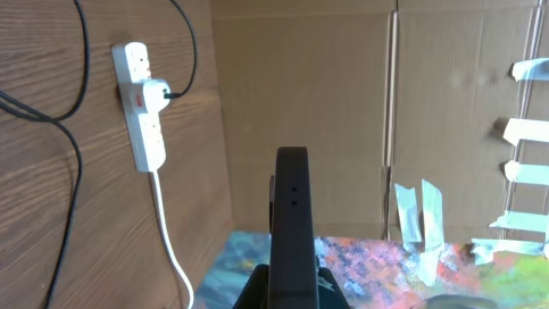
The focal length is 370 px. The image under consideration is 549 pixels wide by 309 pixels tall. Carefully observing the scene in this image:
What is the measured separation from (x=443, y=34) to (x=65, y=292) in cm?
86.5

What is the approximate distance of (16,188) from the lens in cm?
41.4

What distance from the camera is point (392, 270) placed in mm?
1060

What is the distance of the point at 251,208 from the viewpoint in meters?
1.084

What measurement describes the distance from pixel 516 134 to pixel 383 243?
17.64 inches

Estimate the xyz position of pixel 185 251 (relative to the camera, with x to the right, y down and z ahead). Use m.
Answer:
(-0.187, 0.207, 0.800)

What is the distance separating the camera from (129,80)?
0.570 metres

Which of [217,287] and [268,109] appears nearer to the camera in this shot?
[268,109]

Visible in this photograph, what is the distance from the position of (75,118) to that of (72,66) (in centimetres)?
6.7

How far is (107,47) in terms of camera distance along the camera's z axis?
552 millimetres

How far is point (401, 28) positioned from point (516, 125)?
0.365m

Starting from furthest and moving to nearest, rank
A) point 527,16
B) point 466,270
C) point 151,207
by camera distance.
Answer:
point 466,270 > point 527,16 > point 151,207

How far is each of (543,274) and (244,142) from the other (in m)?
0.900

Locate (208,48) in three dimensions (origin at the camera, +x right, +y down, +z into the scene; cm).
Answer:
(-15.9, -25.9, 90.9)

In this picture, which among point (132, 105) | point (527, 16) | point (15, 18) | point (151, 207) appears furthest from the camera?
point (527, 16)

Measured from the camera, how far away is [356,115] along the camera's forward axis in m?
0.928

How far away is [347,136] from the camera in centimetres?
95.1

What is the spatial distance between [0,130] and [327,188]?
2.491 ft

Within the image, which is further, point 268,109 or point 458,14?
point 268,109

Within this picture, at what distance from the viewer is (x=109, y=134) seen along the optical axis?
560mm

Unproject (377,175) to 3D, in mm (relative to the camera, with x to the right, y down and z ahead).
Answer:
(276, 56, 969)

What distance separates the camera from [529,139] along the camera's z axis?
857mm

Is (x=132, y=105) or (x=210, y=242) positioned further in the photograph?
(x=210, y=242)
